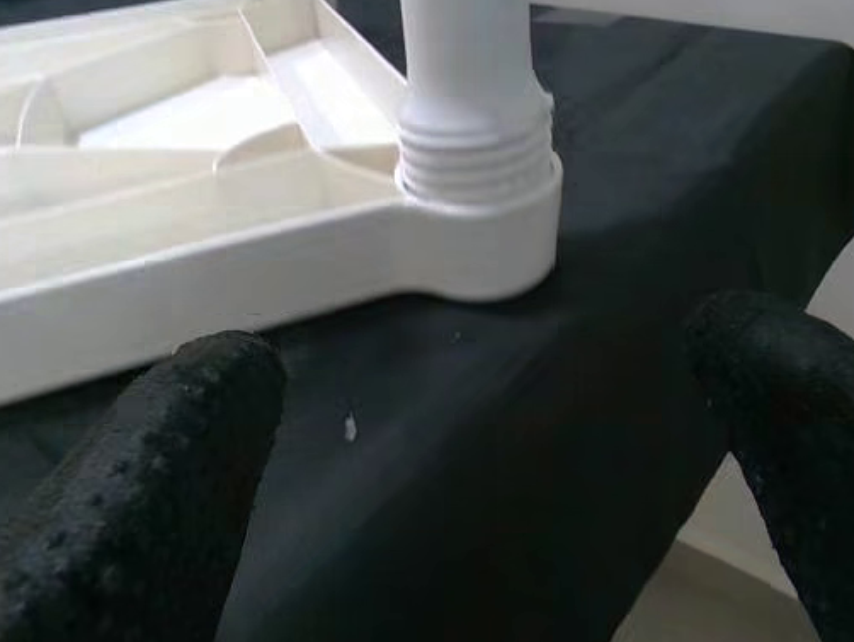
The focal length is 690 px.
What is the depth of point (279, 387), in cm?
9.7
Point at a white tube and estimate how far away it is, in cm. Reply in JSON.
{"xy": [475, 113], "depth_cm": 21.6}
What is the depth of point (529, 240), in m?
0.238
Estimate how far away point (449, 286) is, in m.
0.242
